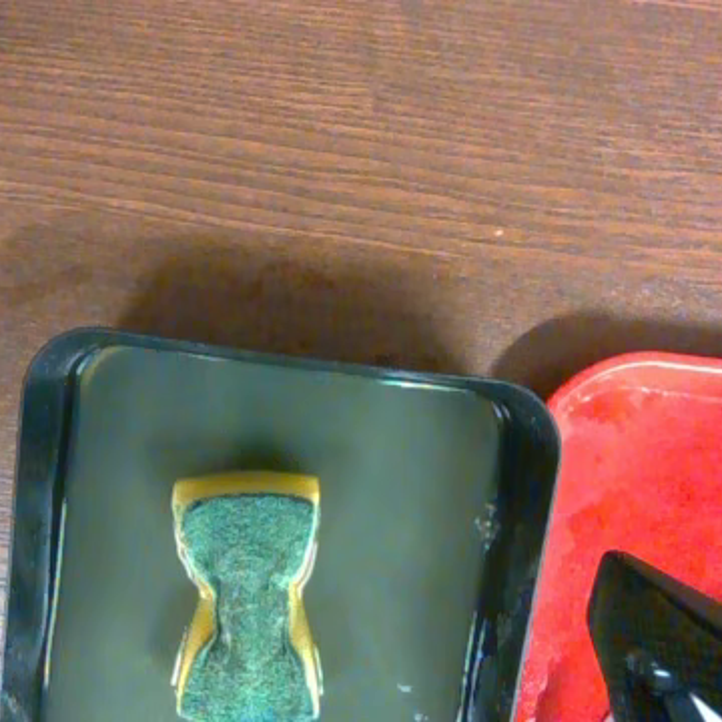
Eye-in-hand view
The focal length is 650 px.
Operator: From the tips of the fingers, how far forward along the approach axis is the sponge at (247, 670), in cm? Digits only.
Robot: 9.8
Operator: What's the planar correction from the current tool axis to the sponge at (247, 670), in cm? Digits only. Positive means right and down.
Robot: (-1.0, 14.0)
